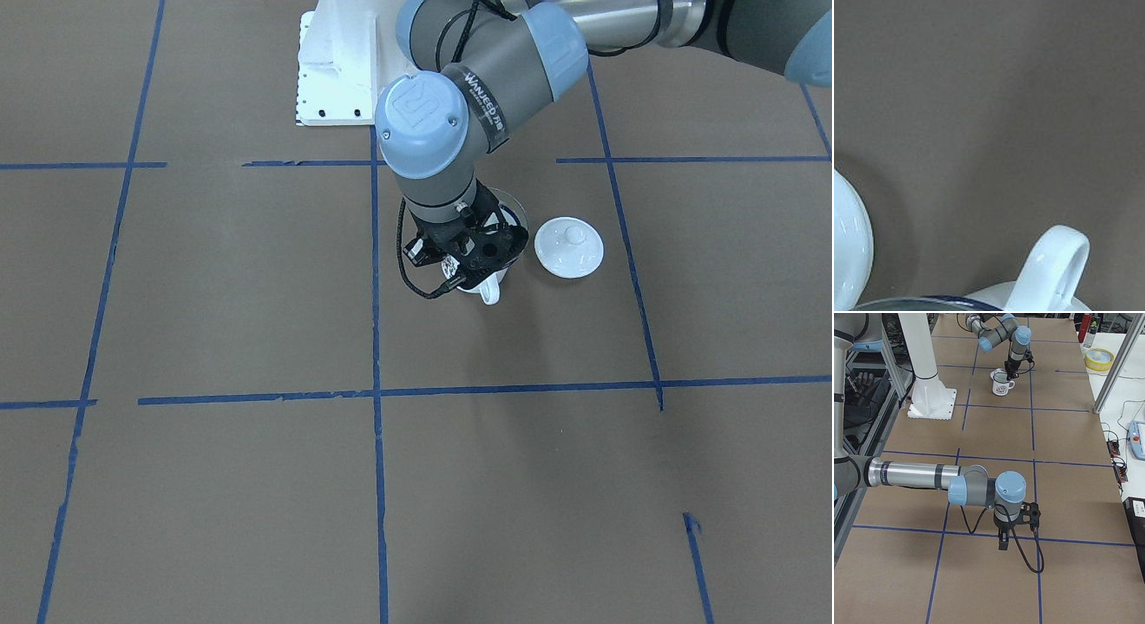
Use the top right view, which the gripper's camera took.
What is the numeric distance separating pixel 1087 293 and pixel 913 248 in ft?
0.319

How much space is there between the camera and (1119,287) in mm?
257

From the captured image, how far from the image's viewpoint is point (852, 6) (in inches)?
12.53

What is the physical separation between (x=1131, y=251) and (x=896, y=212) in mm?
128

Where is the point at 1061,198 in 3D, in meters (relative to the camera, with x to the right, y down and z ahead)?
(0.035, 0.021, 0.269)

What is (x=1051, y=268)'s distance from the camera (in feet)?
0.658

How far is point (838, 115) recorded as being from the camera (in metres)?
0.321

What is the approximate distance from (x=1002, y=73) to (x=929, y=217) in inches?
3.31

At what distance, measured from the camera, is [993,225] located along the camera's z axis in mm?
283

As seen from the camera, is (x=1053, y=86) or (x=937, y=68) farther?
(x=937, y=68)

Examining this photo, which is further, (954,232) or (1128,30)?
(954,232)

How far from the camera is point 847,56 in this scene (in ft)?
1.046

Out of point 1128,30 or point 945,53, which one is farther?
point 945,53

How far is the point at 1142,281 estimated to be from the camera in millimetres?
253

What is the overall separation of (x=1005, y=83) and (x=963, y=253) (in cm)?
9.0

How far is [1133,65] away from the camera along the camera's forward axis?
0.258 meters

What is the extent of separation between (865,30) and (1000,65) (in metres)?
0.081

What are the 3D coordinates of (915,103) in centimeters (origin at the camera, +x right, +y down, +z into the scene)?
(-3.8, -2.7, 30.2)

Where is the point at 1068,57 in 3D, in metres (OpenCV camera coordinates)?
(0.038, -0.047, 0.270)

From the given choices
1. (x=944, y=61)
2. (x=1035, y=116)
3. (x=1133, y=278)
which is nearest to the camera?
(x=1133, y=278)

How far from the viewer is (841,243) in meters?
0.299

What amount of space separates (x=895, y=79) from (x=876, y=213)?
0.073 meters

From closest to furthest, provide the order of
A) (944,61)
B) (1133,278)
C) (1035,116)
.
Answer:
1. (1133,278)
2. (1035,116)
3. (944,61)
